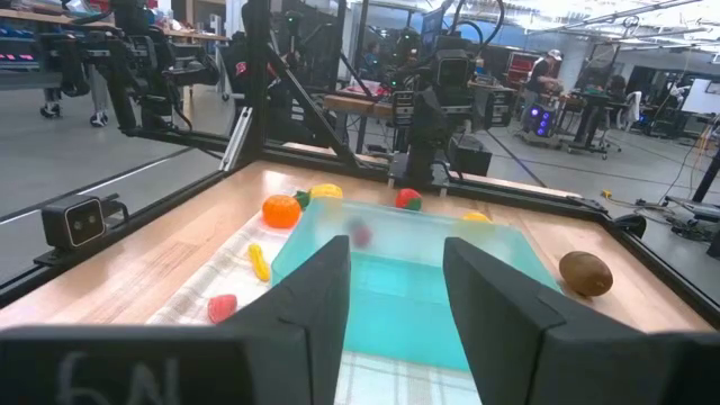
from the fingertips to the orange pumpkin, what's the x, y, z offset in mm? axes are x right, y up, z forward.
(-114, 11, 385)
